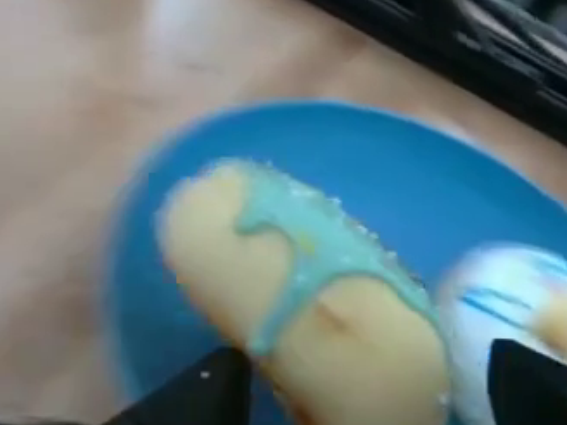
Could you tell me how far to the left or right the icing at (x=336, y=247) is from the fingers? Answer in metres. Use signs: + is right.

-0.007

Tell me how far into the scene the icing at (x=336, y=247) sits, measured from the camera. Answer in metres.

0.101

